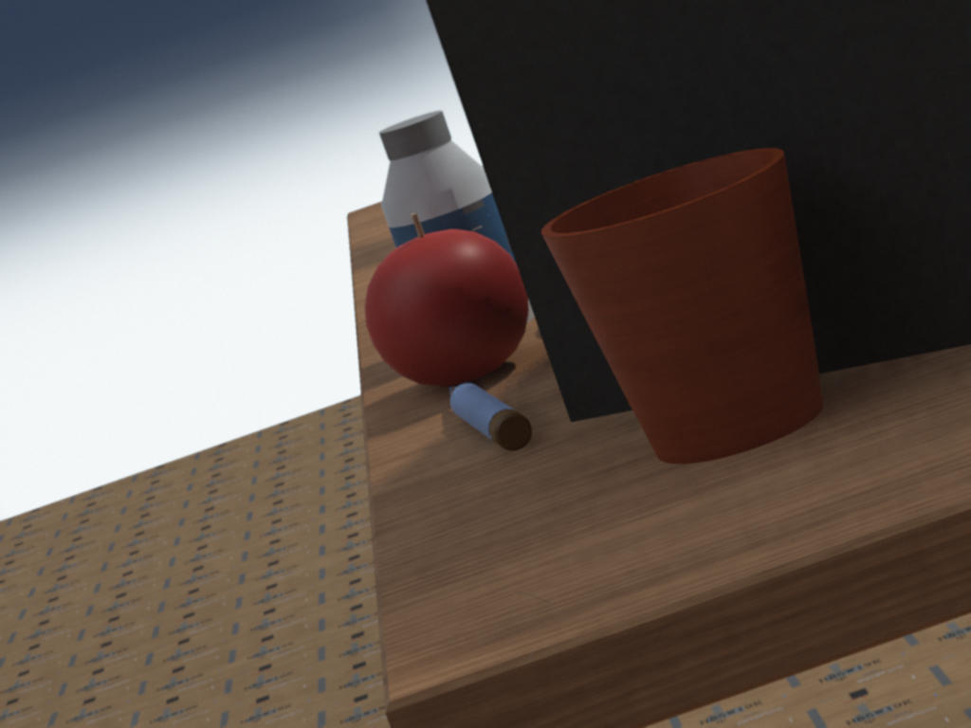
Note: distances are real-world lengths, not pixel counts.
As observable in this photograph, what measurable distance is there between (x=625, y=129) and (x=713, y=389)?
11.5 cm

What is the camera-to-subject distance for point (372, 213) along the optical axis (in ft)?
5.295

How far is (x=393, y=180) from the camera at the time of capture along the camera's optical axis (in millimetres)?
1043

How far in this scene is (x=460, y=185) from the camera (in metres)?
1.033

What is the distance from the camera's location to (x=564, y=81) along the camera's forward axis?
0.802 metres

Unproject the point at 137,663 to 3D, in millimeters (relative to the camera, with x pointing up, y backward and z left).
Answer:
(-509, -4022, 592)

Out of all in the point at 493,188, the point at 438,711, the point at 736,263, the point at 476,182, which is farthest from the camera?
the point at 476,182

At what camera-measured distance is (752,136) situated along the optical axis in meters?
0.777

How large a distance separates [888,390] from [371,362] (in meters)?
0.386

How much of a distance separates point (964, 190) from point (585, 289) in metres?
0.126

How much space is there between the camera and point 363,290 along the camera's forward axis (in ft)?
4.270

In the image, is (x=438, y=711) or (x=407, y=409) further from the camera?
(x=407, y=409)

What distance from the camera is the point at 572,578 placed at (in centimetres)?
66.9

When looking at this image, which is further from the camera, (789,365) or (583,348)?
(583,348)

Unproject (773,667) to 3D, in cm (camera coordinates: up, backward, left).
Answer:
(-8.0, -62.2, -7.6)

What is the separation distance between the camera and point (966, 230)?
75.4cm

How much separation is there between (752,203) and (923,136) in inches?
2.82

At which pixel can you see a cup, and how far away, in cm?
(699, 302), 71.7 cm
